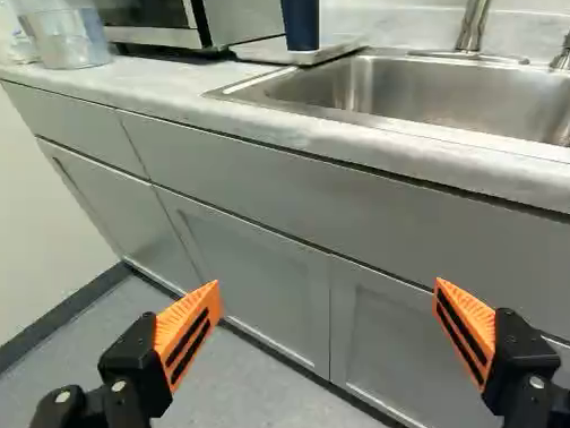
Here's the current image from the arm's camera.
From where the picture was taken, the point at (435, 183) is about 27 cm away.
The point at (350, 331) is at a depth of 55 cm.
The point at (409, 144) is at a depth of 26 cm.
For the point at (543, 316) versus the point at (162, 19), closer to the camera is the point at (543, 316).
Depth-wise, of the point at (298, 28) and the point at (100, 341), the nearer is the point at (298, 28).
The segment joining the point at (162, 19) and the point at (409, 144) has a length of 63 cm.
